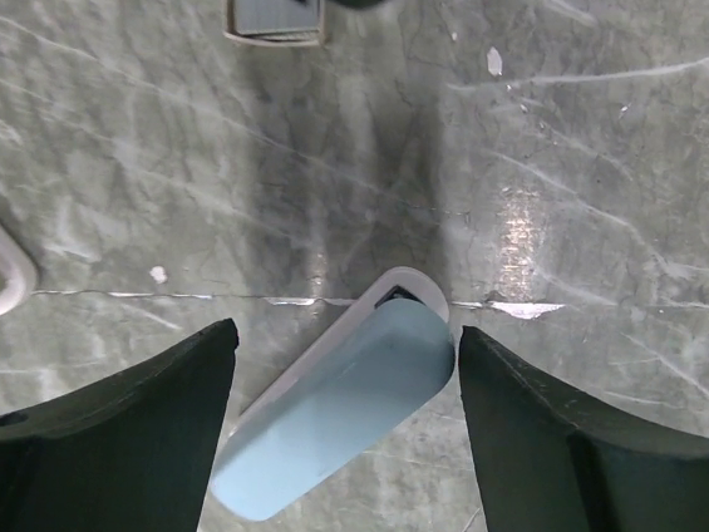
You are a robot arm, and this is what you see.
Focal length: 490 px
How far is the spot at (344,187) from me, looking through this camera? 17.5 centimetres
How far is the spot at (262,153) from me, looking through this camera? 17.4 centimetres
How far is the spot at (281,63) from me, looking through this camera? 16.5 centimetres
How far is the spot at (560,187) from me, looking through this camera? 17.0 centimetres
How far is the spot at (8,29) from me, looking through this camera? 16.9 centimetres
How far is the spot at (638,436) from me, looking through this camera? 6.9 centimetres
